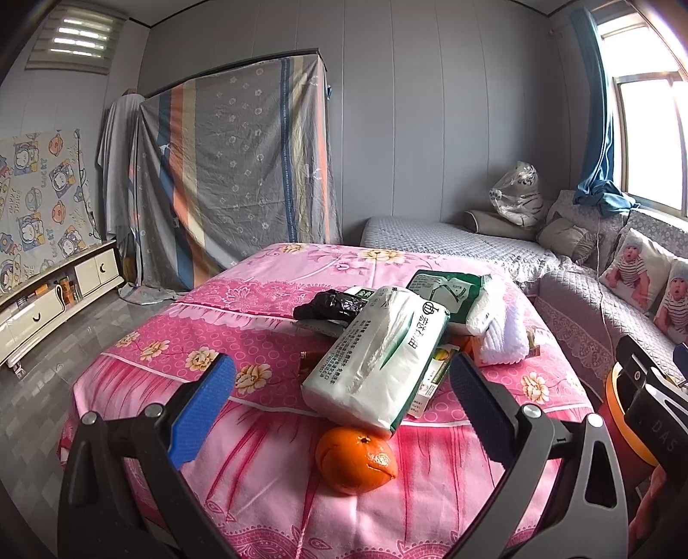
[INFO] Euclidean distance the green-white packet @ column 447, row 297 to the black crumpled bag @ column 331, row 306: 15 cm.
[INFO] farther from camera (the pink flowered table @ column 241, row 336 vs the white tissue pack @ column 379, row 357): The pink flowered table.
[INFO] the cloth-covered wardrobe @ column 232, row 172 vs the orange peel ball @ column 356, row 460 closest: The orange peel ball.
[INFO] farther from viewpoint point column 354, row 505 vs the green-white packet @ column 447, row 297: The green-white packet @ column 447, row 297.
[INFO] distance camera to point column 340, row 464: 16 cm.
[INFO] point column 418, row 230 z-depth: 169 cm.
